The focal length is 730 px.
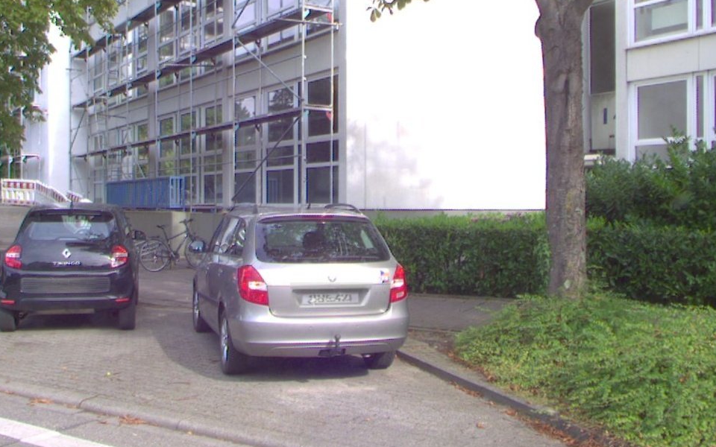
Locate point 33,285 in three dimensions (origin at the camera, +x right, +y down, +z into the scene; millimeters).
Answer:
(-3849, 713, 8344)

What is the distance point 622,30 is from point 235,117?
9875 millimetres

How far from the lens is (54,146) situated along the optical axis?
2909 cm

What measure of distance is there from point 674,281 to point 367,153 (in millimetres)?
6911

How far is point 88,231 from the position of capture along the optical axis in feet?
30.1

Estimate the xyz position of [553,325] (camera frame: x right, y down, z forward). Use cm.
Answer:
(168, 85, 666)

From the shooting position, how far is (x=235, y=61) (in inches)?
770

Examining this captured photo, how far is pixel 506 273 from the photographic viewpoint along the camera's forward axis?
12.7 m

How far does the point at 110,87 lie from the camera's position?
25142mm

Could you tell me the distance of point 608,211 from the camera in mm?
11820

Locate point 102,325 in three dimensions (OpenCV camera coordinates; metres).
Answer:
(-3.31, 1.27, 9.21)

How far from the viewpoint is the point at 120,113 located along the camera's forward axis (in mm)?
26931

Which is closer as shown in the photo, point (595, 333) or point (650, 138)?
point (595, 333)

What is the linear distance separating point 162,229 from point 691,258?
519 inches

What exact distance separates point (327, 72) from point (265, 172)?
11.0 ft

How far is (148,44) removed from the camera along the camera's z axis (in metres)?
27.7

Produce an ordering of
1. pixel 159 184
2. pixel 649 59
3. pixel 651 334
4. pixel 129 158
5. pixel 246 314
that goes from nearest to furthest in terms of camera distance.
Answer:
1. pixel 651 334
2. pixel 246 314
3. pixel 649 59
4. pixel 159 184
5. pixel 129 158

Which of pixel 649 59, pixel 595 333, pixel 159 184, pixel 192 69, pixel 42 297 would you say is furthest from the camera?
pixel 192 69

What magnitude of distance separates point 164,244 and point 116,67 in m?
17.5

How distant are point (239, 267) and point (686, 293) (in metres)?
7.01

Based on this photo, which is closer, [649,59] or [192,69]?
[649,59]

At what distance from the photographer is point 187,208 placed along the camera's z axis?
2185 centimetres

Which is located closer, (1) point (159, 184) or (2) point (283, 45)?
(2) point (283, 45)
